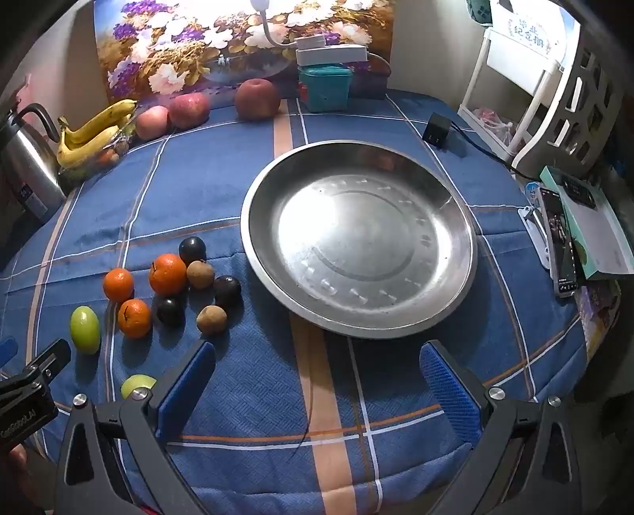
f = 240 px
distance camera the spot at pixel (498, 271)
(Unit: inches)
Along the camera's viewing axis, the spot at pixel (498, 271) is 9.1 inches out.
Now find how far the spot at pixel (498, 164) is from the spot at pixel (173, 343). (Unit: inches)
Measured point to point, the spot at pixel (173, 343) and the spot at pixel (498, 164) are 22.7 inches apart.
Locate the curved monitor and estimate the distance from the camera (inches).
I can't tell, because I don't see any curved monitor.
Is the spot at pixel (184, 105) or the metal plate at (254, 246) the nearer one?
Of the spot at pixel (184, 105) and the metal plate at (254, 246), the lower depth value goes to the metal plate at (254, 246).
